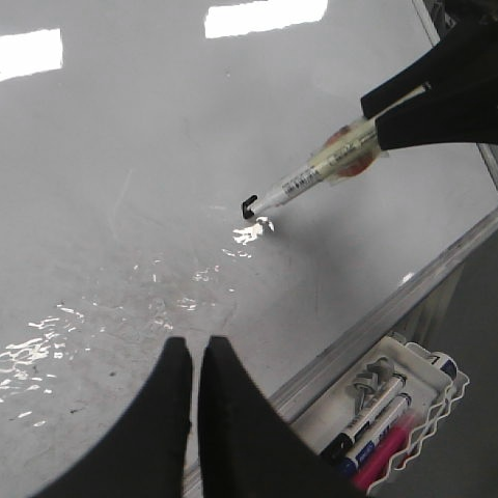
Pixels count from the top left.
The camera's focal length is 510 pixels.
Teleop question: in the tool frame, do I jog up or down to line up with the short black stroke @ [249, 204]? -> down
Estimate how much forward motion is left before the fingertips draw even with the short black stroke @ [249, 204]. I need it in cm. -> 23.3
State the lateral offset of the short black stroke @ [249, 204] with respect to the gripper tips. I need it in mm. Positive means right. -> +38
